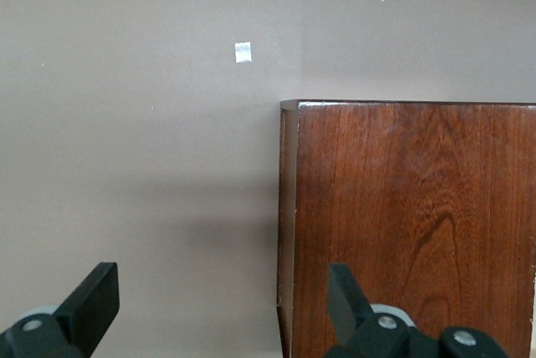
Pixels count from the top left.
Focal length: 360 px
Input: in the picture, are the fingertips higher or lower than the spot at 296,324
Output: Higher
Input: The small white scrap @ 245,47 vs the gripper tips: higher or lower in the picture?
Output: Higher
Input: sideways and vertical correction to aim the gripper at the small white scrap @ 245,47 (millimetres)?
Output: Right by 7 millimetres, then up by 173 millimetres
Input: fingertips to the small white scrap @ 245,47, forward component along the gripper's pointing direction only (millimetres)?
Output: 405 millimetres
